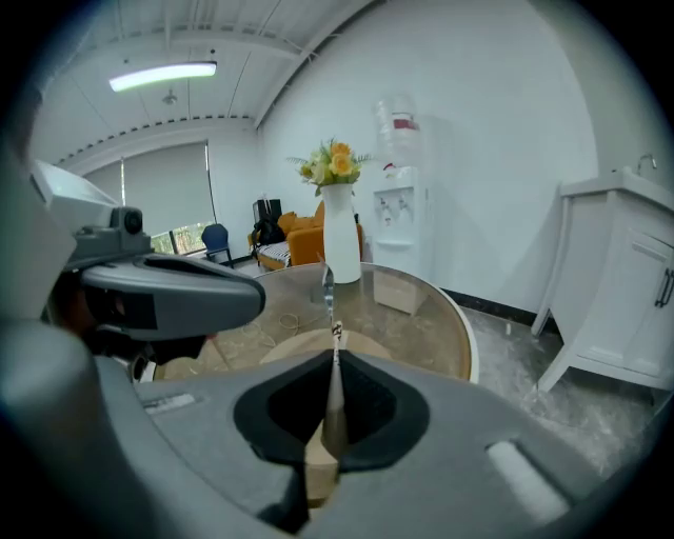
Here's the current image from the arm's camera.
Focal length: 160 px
- Estimate the camera's range to the point at (225, 298).
A. 0.4 feet B. 0.2 feet
- B.
- depth check: the point at (224, 231) vs the point at (378, 286), which is farther
A. the point at (378, 286) B. the point at (224, 231)
- B.
- Between the point at (430, 184) and the point at (244, 268), which is nearer the lens?
A. the point at (430, 184) B. the point at (244, 268)
- A.
- What's the z-distance of the point at (230, 143) from the camera?
A. 10.8 feet B. 7.3 feet
- B.
- What's the distance from my viewpoint to the point at (240, 208)?
A. 8.8 feet B. 13.3 feet
- A.
- The point at (244, 268) and the point at (225, 298): distance?
A. 6.3 feet B. 9.2 feet C. 13.3 feet
- B.
- In the actual world, the point at (230, 143) is how far from the point at (378, 286)?
A. 5.6 feet B. 2.6 feet C. 27.1 feet D. 12.4 feet
- D.
